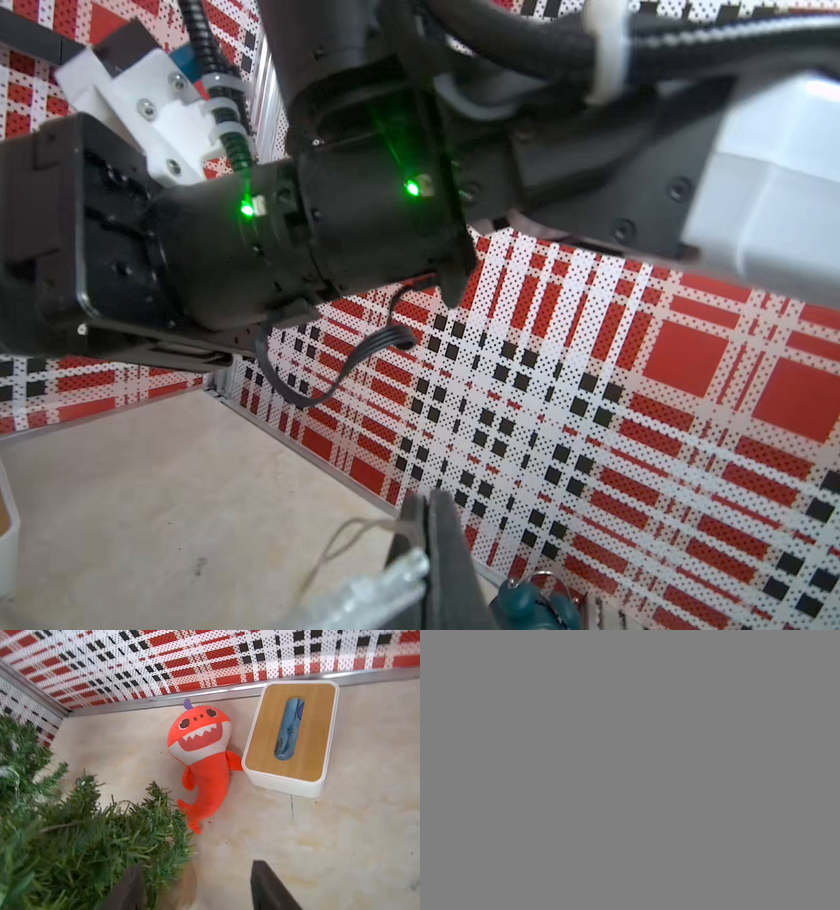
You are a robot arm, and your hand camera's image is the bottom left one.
How far is the tree at [48, 852] displaced sideways from the gripper fingers?
left: 11.6 centimetres
Which direction and how far sideways to align the fingertips with the orange shark plush at [201, 757]?
right: 1.0 centimetres
Is the wood-lidded tissue box at [290, 740] less than 40 centimetres from the gripper's fingertips?
yep
How far away along the pointing direction is the tree at [48, 852] from the gripper fingertips?
5.9 centimetres
Robot, how far forward along the gripper's pointing direction is the orange shark plush at [201, 757] from your fingertips?
28.7 centimetres
